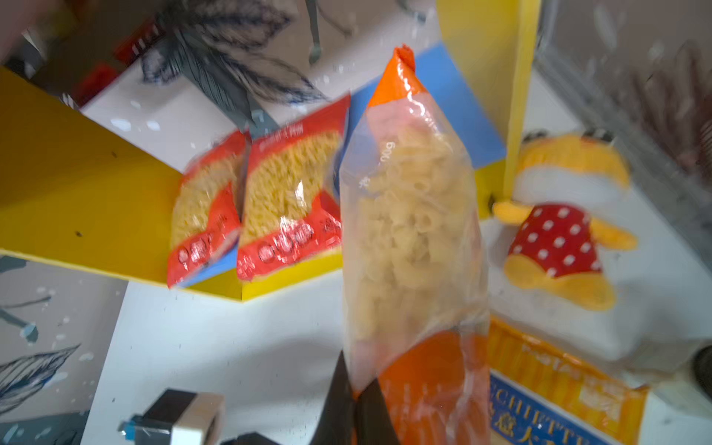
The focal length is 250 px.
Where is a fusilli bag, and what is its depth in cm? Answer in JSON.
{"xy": [293, 217], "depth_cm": 27.9}
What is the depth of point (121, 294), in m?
0.760
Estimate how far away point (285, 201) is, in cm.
28.9
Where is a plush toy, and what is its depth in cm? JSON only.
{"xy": [572, 177], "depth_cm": 27.1}
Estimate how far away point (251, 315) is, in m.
0.489
